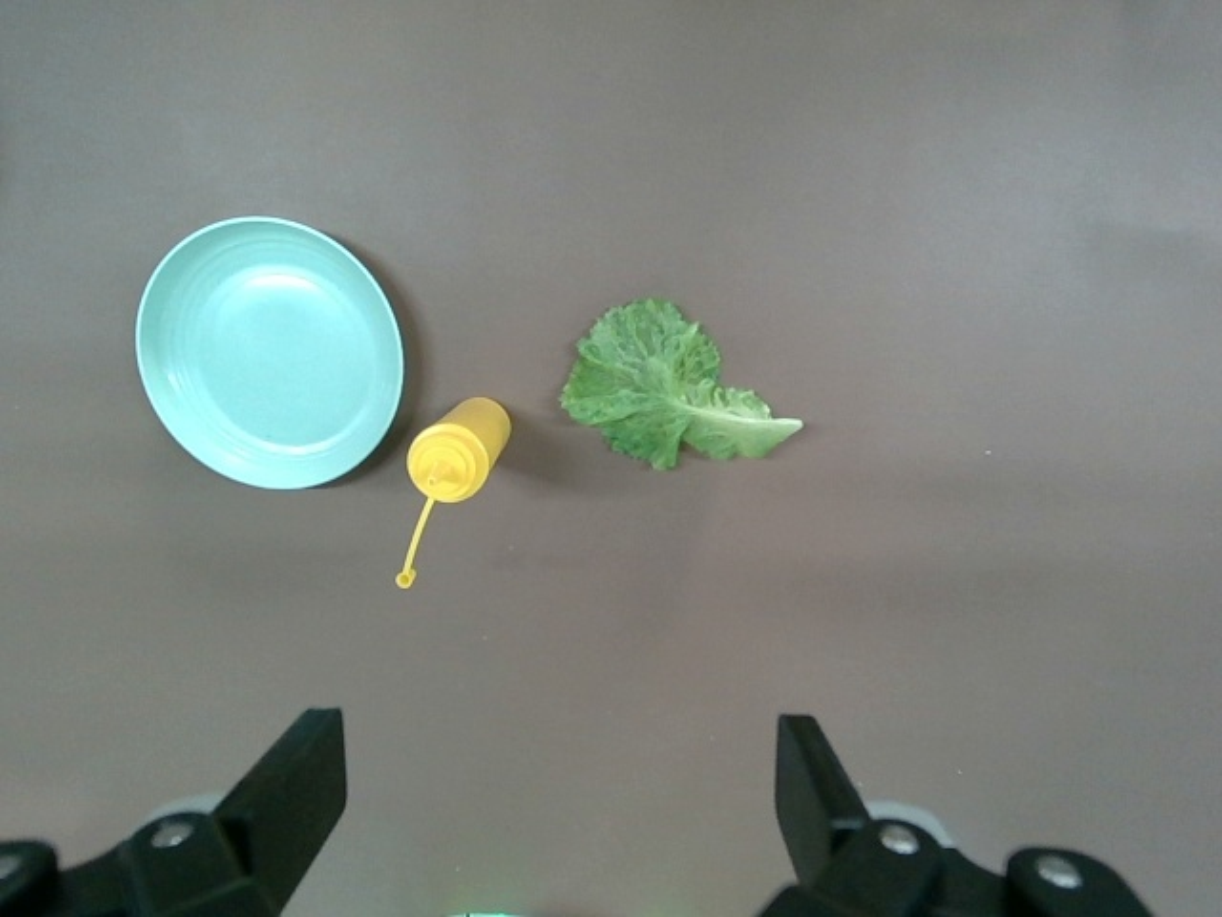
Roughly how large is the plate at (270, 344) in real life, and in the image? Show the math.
Real span ≈ 19.8 cm
Opposite edges: (170, 254), (369, 452)
Apparent span = sqrt((369 - 170)^2 + (452 - 254)^2) = 281 px
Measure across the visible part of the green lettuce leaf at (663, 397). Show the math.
Real span ≈ 14.0 cm
Opposite edges: (591, 330), (728, 458)
Apparent span = sqrt((728 - 591)^2 + (458 - 330)^2) = 187 px
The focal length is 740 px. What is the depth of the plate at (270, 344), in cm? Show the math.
Distance from the camera = focal length * real span / apparent span = 740 * 19.8 / 281 = 52.1 cm
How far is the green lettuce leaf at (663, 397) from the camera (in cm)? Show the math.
Distance from the camera = focal length * real span / apparent span = 740 * 14.0 / 187 = 55.4 cm
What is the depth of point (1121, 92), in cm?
51.5
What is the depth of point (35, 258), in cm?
55.2
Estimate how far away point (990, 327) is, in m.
0.55
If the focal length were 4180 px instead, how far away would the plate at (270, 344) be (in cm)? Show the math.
Distance from the camera = focal length * real span / apparent span = 4180 * 19.8 / 281 = 294.5 cm
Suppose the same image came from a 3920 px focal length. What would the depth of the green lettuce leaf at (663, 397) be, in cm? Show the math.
Distance from the camera = focal length * real span / apparent span = 3920 * 14.0 / 187 = 293.5 cm
